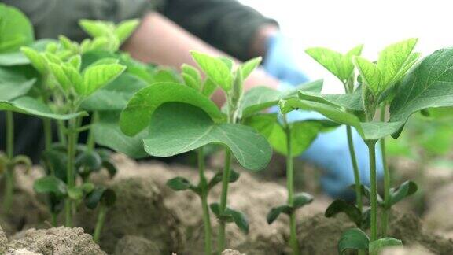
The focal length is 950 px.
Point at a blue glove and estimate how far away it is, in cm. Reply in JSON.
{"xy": [337, 157], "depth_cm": 114.5}
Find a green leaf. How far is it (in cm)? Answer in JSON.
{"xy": [201, 133], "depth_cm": 54.0}
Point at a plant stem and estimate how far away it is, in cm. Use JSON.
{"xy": [386, 181], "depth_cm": 56.8}
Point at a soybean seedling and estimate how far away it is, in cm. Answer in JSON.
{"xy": [349, 86], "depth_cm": 57.7}
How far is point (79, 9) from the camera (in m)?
1.06
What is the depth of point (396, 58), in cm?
52.1
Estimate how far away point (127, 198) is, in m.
0.68
